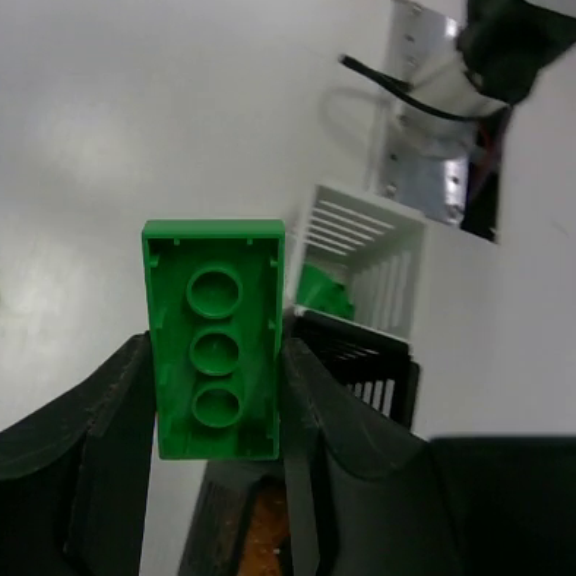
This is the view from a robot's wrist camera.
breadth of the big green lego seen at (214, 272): 3 cm
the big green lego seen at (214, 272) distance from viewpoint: 13 cm
